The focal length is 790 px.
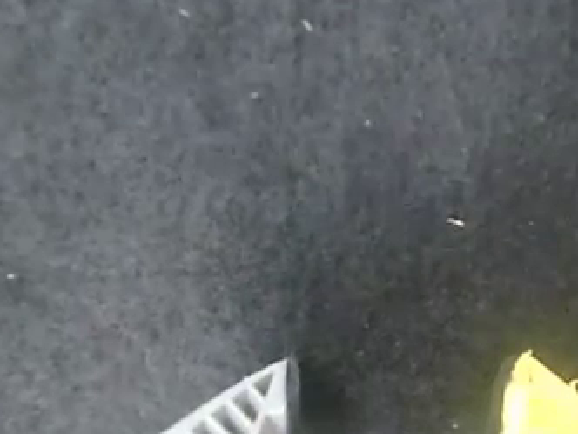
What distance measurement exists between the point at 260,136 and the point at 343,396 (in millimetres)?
41

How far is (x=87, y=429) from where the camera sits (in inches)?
4.86

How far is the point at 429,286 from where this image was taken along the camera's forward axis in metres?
0.114

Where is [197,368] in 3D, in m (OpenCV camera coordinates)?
(-0.014, 0.023, 0.119)

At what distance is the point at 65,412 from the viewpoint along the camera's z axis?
123 millimetres

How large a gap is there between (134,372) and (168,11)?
52mm

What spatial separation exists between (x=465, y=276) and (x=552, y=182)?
0.018m

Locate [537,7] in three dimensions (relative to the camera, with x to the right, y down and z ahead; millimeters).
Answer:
(33, -28, 105)

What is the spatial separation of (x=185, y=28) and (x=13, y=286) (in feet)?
0.147

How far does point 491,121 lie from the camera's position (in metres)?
0.109

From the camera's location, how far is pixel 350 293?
0.115 meters

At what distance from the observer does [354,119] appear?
0.360 ft

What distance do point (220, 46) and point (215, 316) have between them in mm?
38

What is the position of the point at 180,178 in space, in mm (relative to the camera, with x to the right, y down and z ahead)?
(-15, -5, 113)

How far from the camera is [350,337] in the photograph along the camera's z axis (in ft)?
0.382

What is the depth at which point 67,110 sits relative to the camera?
0.369 feet

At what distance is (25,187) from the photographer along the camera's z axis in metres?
0.115
